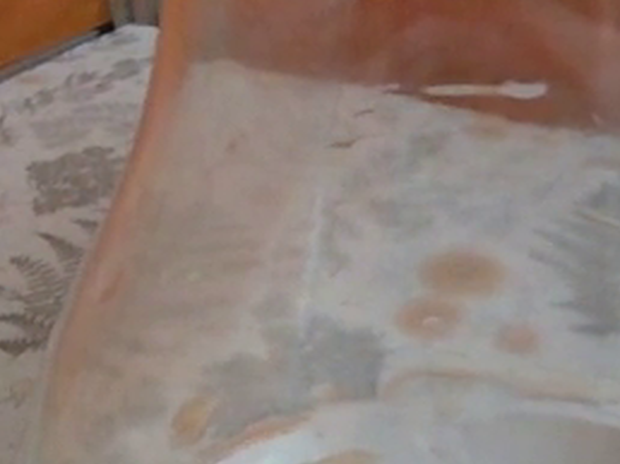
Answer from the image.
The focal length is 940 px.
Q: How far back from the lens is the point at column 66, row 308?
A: about 0.394 m
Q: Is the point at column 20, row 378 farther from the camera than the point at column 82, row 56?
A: no
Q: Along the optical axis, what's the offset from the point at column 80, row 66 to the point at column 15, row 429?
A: about -0.302 m
